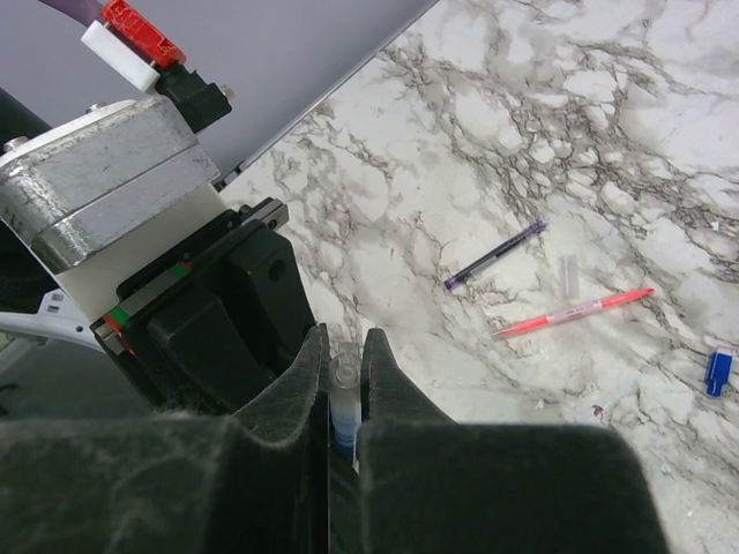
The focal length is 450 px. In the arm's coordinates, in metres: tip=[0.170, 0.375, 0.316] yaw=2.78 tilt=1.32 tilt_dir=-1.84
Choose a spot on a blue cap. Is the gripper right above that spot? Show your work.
Blue cap: at (719, 360)
Where the gripper would land: (487, 432)
Gap right in the picture ~ 0.187 m
Gap up in the picture ~ 0.042 m
Picture right, in the arm's axes = (cos(yaw), sin(yaw)) = (cos(2.78), sin(2.78)) = (-0.935, 0.354)
Picture up, in the arm's axes = (-sin(yaw), cos(yaw)) = (-0.354, -0.935)
Move = gap right * picture right + gap up * picture up = 0.187 * (-0.935, 0.354) + 0.042 * (-0.354, -0.935) = (-0.190, 0.027) m
Goal = tip + move = (0.170, 0.375) + (-0.190, 0.027) = (-0.020, 0.402) m
Length of the move = sqrt((-0.190)**2 + 0.027**2) = 0.192 m
Lined up (within 0.02 m)? 0.192 >= 0.02, so no
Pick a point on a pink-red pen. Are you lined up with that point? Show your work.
Pink-red pen: at (594, 306)
Where the gripper would land: (487, 432)
Gap right in the picture ~ 0.107 m
Gap up in the picture ~ 0.100 m
Picture right, in the arm's axes = (cos(yaw), sin(yaw)) = (cos(2.78), sin(2.78)) = (-0.935, 0.354)
Picture up, in the arm's axes = (-sin(yaw), cos(yaw)) = (-0.354, -0.935)
Move = gap right * picture right + gap up * picture up = 0.107 * (-0.935, 0.354) + 0.100 * (-0.354, -0.935) = (-0.135, -0.056) m
Goal = tip + move = (0.170, 0.375) + (-0.135, -0.056) = (0.035, 0.319) m
Length of the move = sqrt((-0.135)**2 + (-0.056)**2) = 0.146 m
Lined up (within 0.02 m)? 0.146 >= 0.02, so no
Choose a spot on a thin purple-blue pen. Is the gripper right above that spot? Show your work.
Thin purple-blue pen: at (539, 225)
Where the gripper would land: (487, 432)
Gap right in the picture ~ 0.075 m
Gap up in the picture ~ 0.194 m
Picture right, in the arm's axes = (cos(yaw), sin(yaw)) = (cos(2.78), sin(2.78)) = (-0.935, 0.354)
Picture up, in the arm's axes = (-sin(yaw), cos(yaw)) = (-0.354, -0.935)
Move = gap right * picture right + gap up * picture up = 0.075 * (-0.935, 0.354) + 0.194 * (-0.354, -0.935) = (-0.139, -0.155) m
Goal = tip + move = (0.170, 0.375) + (-0.139, -0.155) = (0.031, 0.220) m
Length of the move = sqrt((-0.139)**2 + (-0.155)**2) = 0.208 m
Lined up (within 0.02 m)? 0.208 >= 0.02, so no
